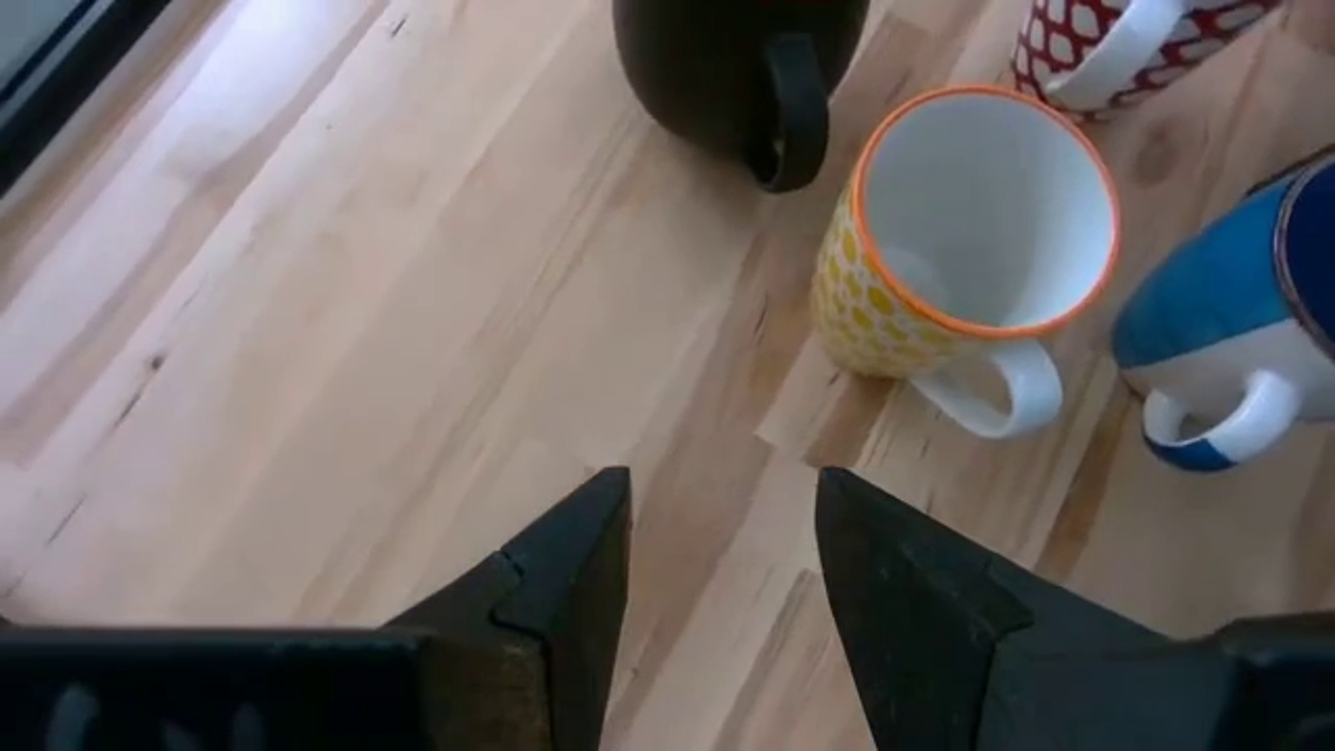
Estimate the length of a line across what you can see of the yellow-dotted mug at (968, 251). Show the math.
True size ≈ 11.2 cm
Edge pixels: (916, 389), (1027, 97)
Size in pixels = √((1027 − 916)² + (389 − 97)²) = 312 px
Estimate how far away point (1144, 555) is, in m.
0.291
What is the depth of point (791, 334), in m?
0.309
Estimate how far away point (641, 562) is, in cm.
28.6
